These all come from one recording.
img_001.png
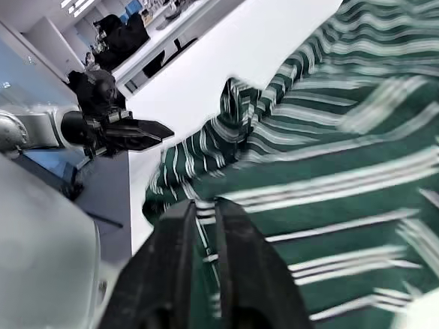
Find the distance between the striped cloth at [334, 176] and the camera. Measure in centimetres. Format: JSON {"value_cm": 15}
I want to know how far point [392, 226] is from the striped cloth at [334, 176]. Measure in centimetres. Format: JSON {"value_cm": 4}
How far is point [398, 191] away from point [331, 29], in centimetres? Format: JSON {"value_cm": 23}
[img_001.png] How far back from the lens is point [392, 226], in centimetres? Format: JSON {"value_cm": 13}
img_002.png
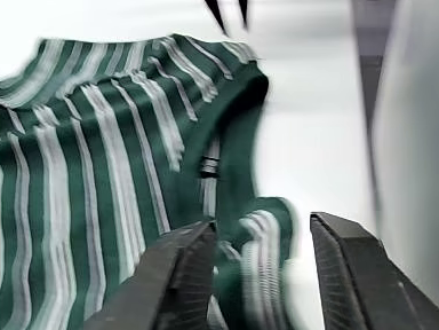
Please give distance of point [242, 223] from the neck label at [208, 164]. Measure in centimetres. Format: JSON {"value_cm": 5}
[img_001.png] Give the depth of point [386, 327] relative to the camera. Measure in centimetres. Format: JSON {"value_cm": 11}
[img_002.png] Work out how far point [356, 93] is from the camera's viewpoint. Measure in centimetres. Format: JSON {"value_cm": 26}
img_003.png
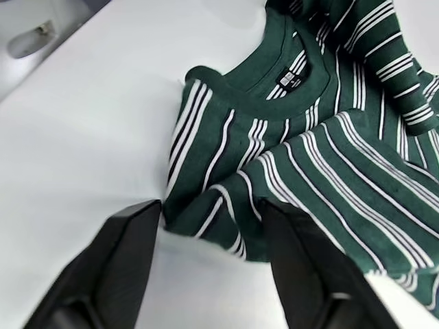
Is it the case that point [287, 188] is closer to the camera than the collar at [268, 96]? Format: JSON {"value": true}
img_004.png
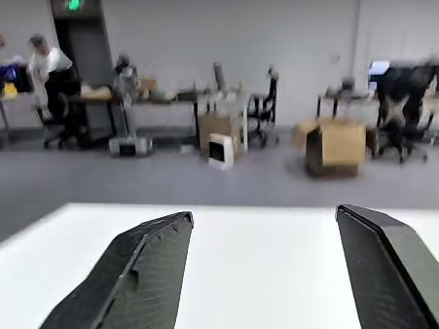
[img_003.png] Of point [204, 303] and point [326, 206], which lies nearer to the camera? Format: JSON {"value": "point [204, 303]"}
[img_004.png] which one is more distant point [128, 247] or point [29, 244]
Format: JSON {"value": "point [29, 244]"}
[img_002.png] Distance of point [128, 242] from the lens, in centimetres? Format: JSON {"value_cm": 20}
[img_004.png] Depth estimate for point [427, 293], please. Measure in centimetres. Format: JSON {"value_cm": 5}
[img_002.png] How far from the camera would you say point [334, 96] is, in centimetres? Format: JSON {"value_cm": 25}
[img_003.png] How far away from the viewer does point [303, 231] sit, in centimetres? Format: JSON {"value_cm": 7}
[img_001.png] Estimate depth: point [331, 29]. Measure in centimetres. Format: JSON {"value_cm": 28}
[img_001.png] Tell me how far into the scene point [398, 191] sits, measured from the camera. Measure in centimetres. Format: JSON {"value_cm": 14}
